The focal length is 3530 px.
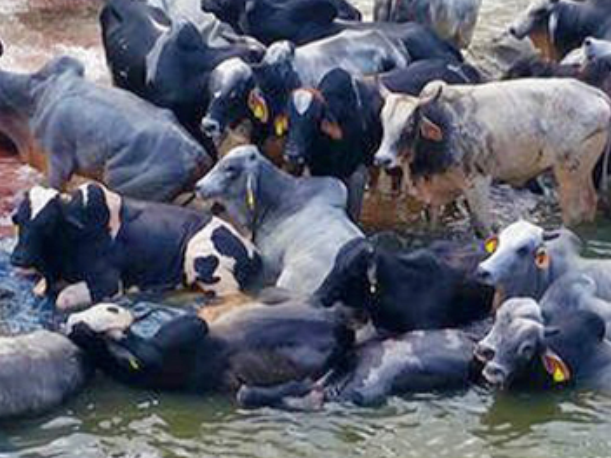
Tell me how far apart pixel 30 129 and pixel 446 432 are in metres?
4.04

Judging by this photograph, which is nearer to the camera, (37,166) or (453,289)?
(453,289)

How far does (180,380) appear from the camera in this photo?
42.4ft

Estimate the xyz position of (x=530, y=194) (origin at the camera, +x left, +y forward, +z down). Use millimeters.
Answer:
(-1054, 16583, -163)

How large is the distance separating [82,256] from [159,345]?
3.97ft

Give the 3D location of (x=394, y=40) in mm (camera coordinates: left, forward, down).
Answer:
(-431, 17153, -913)

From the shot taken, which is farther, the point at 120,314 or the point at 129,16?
the point at 129,16

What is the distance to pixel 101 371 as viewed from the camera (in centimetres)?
1309

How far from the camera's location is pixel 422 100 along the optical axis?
50.2 feet

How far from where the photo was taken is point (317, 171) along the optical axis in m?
15.3

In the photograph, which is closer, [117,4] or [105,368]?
[105,368]

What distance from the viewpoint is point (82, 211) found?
545 inches

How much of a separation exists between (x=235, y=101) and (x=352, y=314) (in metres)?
2.14

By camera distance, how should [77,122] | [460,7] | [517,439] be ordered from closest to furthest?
[517,439] → [77,122] → [460,7]

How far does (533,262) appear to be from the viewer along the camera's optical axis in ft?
45.0

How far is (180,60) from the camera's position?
1601cm

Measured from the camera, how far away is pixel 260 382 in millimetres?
12928

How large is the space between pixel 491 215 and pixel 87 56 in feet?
12.5

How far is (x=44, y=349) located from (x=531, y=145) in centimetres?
351

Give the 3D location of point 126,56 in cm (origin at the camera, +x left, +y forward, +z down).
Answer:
(84, 1659, -81)

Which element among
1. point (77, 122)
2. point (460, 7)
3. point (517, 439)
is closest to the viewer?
point (517, 439)

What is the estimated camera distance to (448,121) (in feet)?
50.2

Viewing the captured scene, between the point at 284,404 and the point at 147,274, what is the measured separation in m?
1.42
